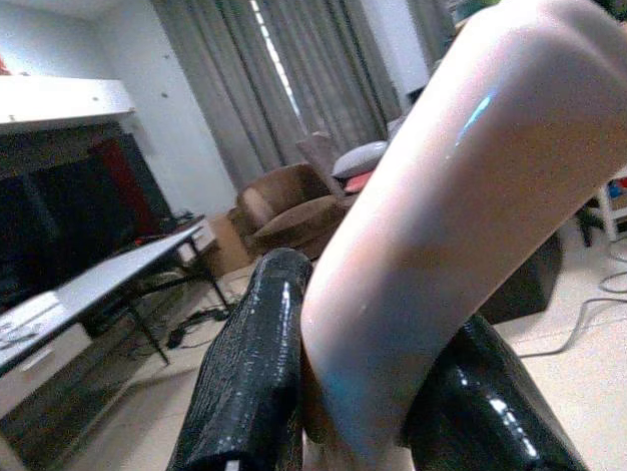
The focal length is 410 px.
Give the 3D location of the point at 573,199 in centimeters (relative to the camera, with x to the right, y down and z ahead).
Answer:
(3.9, -0.5, 6.0)

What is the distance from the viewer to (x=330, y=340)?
0.061 metres

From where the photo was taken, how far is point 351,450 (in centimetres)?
6.5

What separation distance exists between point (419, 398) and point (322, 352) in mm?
17

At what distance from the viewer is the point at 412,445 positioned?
6.8cm

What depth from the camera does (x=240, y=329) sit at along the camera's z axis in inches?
2.45

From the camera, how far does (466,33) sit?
0.198 feet

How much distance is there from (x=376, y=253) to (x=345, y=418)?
1.05 inches

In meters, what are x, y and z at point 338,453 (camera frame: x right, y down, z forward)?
(0.004, 0.036, 0.066)

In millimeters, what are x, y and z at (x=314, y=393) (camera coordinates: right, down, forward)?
(0, 25, 64)

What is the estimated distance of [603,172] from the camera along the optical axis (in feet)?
0.197

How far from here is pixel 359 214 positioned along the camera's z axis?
6.1 centimetres

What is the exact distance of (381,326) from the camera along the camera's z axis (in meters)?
0.058

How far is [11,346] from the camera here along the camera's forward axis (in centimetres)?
101.2
